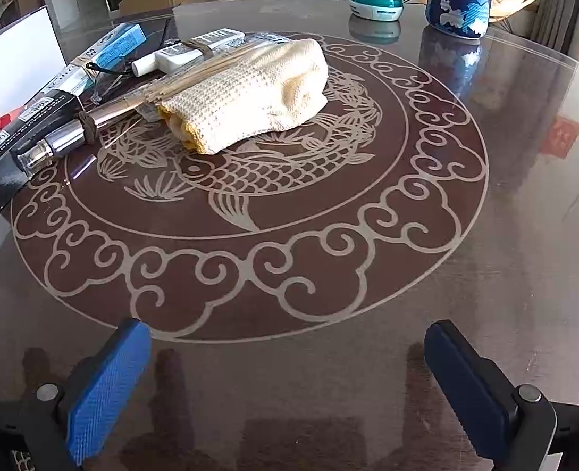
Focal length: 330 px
viewer distance to point 468,276 = 13.4 cm
point 145,289 distance from lens = 13.6 cm
camera-nearest of point 194,328 and point 110,46 = point 194,328
point 372,62 z-depth = 26.2 cm
point 320,67 observed depth = 18.3 cm
point 443,69 camera depth = 26.1 cm
true distance point 468,276 to point 372,62 = 21.8 cm
point-to-point distance point 194,328–point 145,289 = 3.1 cm
